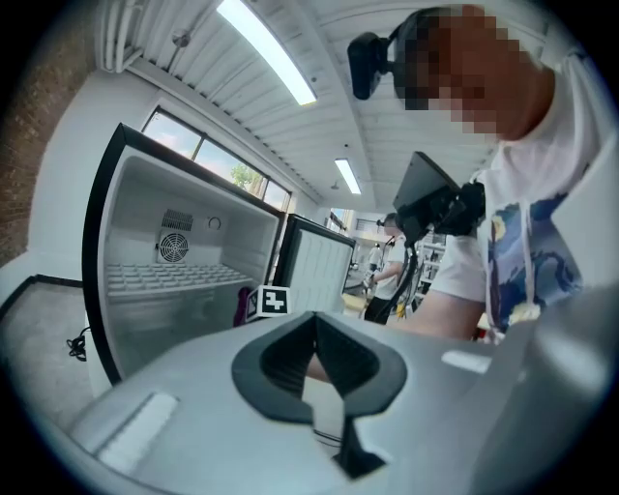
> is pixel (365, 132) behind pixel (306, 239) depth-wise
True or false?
true
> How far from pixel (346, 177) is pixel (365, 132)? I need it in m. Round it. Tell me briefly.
Looks like 0.8 m.
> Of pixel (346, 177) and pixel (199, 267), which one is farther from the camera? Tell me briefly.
Pixel (346, 177), it's more distant.
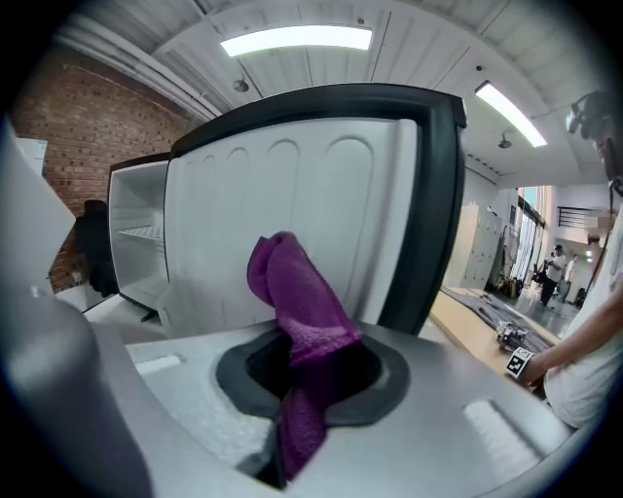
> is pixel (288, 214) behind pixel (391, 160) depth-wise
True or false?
true
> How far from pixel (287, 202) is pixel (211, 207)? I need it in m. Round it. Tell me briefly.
Looks like 0.1 m.
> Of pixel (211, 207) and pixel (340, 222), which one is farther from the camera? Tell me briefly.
Pixel (211, 207), it's more distant.
